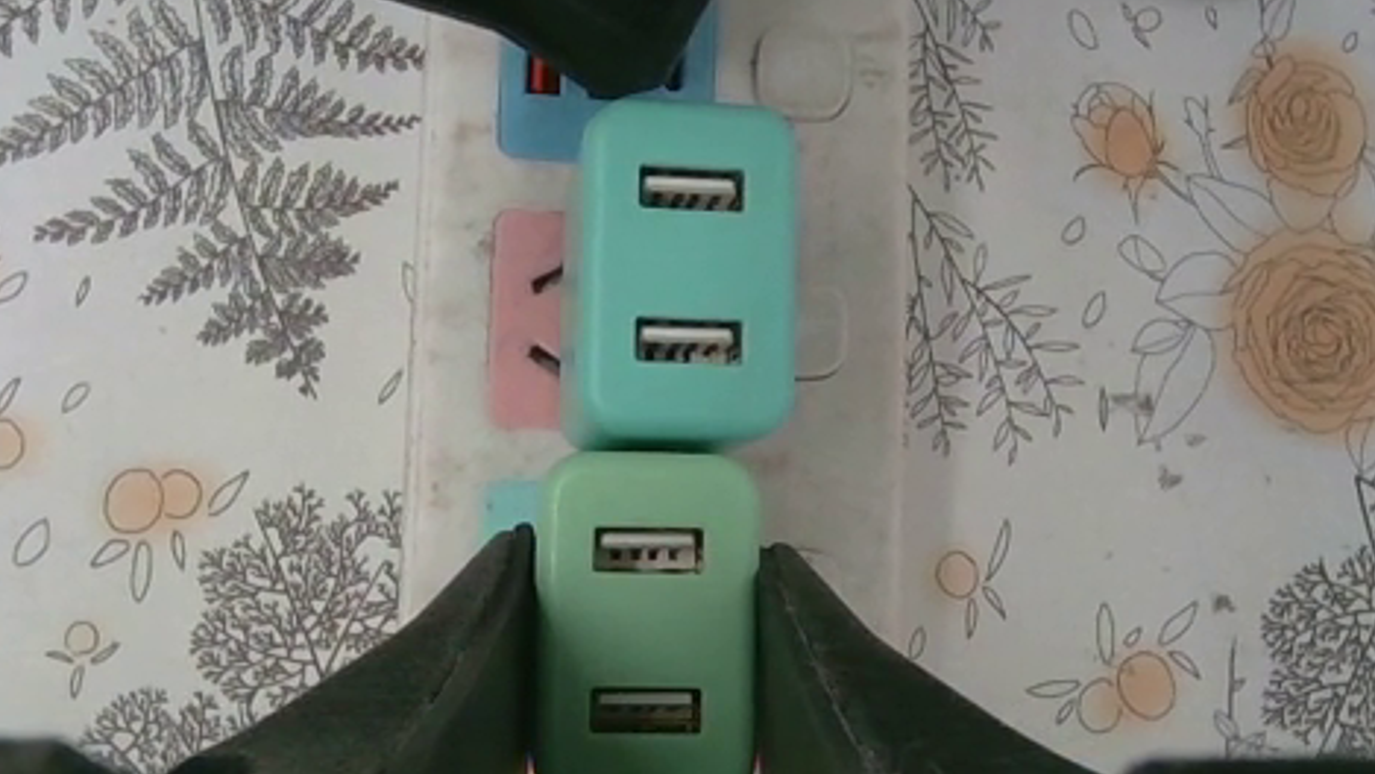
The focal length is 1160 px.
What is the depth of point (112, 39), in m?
0.202
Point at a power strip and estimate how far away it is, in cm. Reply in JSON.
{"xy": [860, 511], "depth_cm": 18.1}
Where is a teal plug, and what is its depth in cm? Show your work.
Location: (681, 277)
Opposite edges: (680, 443), (688, 100)
Size in the image = √((688 − 680)² + (443 − 100)²) = 343 px
Actual size ≈ 4.0 cm
Depth = focal length × actual size ÷ size in the image = 1160 × 4.0 ÷ 343 = 13.5 cm
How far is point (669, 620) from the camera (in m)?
0.130
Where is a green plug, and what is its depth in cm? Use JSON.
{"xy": [646, 628], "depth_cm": 12.9}
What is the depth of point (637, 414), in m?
0.131
